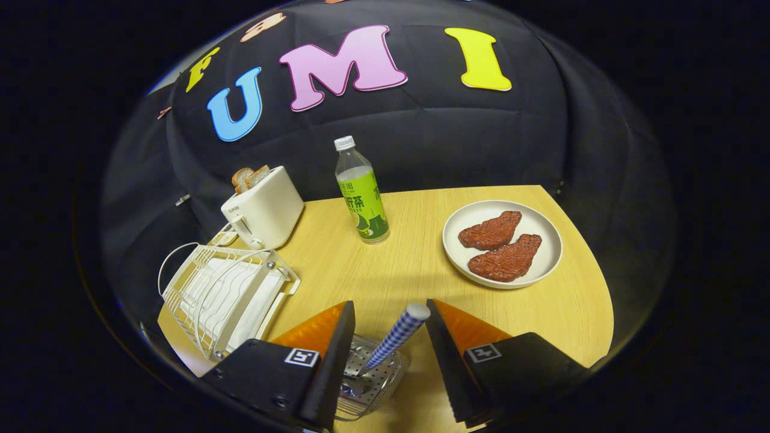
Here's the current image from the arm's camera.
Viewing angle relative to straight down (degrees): 55 degrees
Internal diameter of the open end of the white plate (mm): 193 millimeters
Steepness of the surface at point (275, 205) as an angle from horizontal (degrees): 90 degrees
